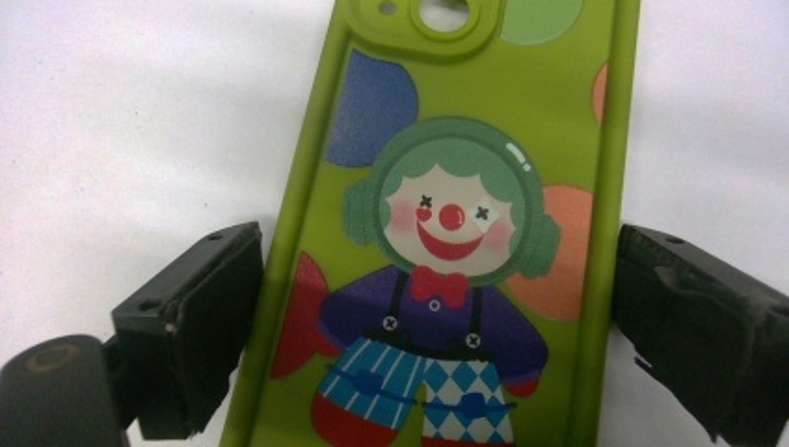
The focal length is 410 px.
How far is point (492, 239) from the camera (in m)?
0.092
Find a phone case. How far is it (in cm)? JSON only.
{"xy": [430, 330], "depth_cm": 8.8}
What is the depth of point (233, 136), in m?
0.108
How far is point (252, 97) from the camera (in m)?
0.110
